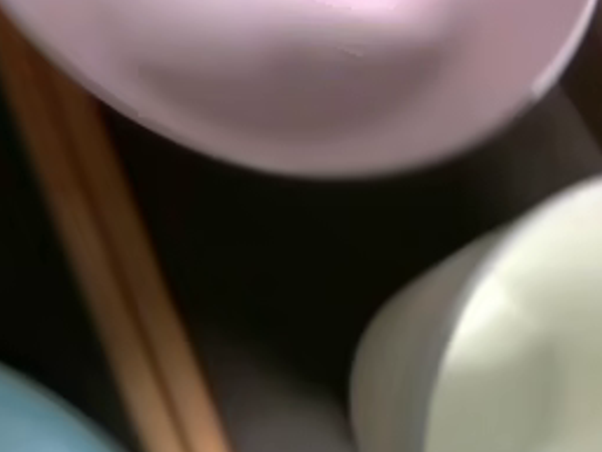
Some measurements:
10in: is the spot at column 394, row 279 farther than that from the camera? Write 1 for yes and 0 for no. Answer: 0
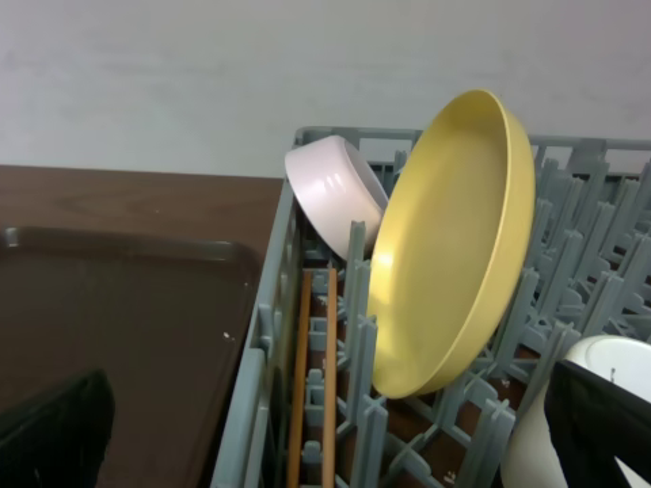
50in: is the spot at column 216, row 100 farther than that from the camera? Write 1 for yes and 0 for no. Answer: 0
